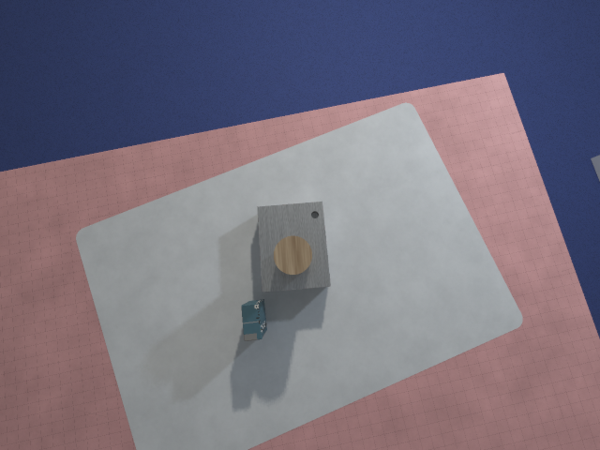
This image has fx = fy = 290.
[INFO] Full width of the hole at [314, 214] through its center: 0.4 inches
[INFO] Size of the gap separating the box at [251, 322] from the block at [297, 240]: 0.5 inches
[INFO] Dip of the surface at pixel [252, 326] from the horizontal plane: 0 deg
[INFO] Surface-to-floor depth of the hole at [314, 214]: 0.4 inches
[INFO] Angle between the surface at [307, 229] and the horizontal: 0 deg
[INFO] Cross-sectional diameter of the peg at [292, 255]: 1.9 inches
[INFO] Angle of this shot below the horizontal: 81 deg
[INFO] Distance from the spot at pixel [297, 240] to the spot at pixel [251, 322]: 5.1 inches
